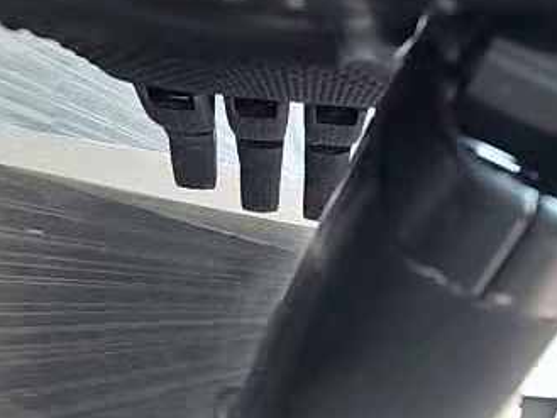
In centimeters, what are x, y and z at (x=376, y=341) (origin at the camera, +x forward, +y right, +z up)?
(5.7, 1.1, -1.5)

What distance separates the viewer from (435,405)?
0.183ft

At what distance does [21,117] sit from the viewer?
31.06 inches

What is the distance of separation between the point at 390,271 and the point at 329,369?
16mm

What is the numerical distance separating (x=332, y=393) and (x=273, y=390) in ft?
0.033

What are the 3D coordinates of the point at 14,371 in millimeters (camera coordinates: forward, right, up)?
(834, -395, -248)

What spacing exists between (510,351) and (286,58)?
0.041 meters

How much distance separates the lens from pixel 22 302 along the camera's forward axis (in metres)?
0.829

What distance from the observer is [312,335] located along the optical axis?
6.2 centimetres

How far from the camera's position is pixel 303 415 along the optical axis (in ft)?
0.213

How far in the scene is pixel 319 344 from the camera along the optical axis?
0.062m

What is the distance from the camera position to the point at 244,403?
0.078 meters

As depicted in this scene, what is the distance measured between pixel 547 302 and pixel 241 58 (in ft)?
0.142

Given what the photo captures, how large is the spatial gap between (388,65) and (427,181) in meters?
0.017

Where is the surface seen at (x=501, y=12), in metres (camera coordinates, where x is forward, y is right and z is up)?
(0.048, 0.022, 0.019)

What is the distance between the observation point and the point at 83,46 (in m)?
0.069

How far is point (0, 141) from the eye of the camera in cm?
76.9
